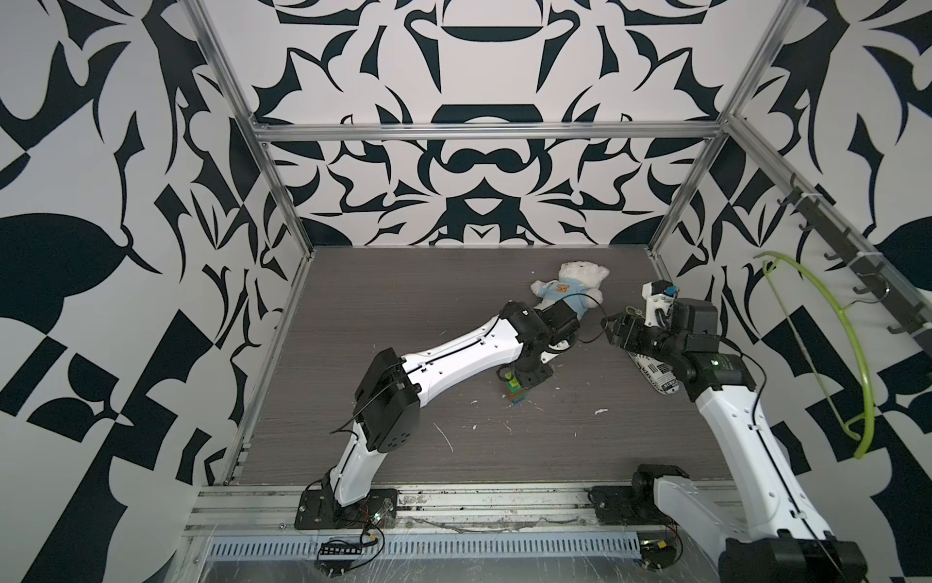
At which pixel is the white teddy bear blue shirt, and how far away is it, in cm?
(576, 285), 101.4 cm
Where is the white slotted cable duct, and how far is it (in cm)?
(567, 544), 72.0 cm
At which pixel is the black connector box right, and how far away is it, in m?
(655, 552), 0.730 m
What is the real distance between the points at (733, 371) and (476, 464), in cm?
53.7
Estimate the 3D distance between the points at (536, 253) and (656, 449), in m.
0.669
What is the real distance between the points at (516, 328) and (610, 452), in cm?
48.3
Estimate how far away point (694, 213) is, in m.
1.086
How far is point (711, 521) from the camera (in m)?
0.517
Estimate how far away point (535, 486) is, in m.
0.789
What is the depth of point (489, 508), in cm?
76.9
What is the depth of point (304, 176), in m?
1.053
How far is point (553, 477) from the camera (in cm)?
80.2
